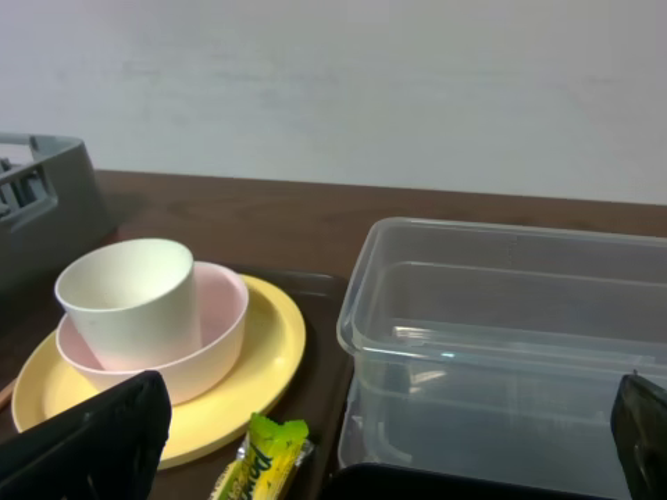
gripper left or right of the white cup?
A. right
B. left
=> A
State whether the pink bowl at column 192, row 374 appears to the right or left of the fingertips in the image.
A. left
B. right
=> A
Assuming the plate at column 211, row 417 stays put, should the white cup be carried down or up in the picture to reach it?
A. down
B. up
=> A
